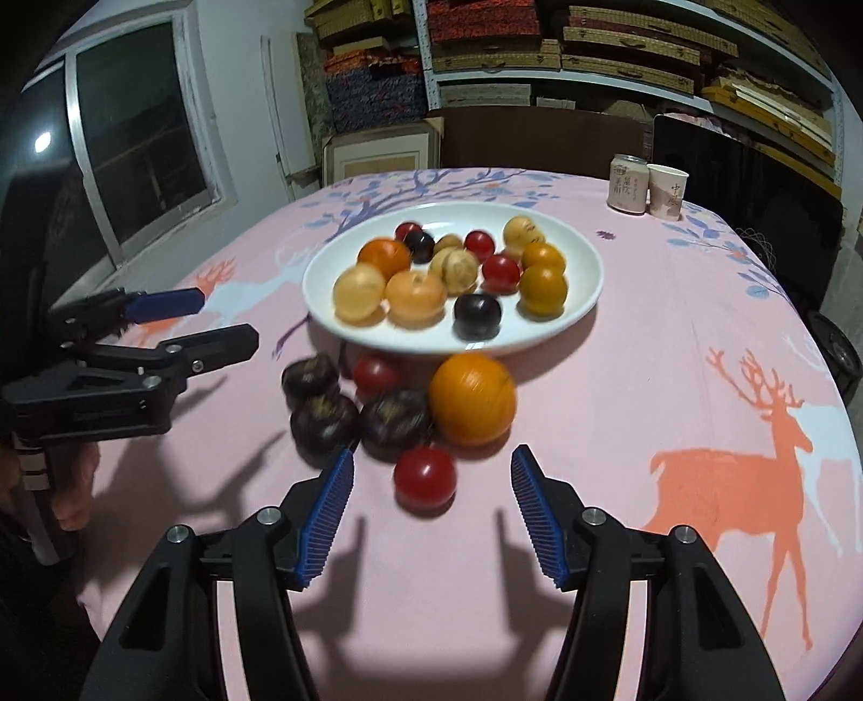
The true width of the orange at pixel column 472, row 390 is 0.04m.
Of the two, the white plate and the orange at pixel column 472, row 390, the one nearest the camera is the orange.
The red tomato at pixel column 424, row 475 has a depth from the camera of 0.14m.
